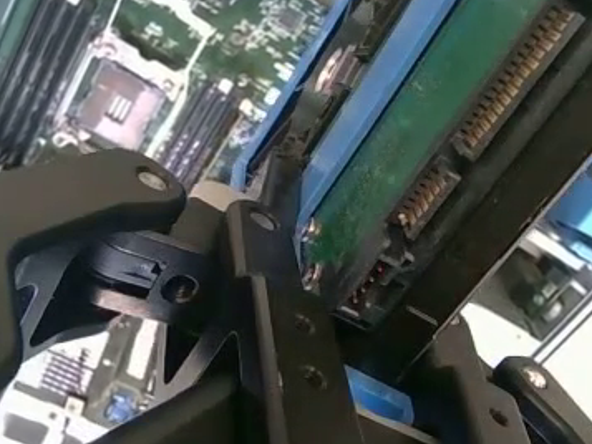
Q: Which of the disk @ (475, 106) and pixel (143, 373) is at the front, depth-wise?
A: The disk @ (475, 106)
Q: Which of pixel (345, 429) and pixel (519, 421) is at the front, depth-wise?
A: Pixel (345, 429)
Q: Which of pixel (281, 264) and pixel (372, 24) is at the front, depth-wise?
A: Pixel (281, 264)
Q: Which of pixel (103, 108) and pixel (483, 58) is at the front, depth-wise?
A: Pixel (483, 58)
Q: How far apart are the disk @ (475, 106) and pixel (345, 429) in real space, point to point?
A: About 5.3 centimeters
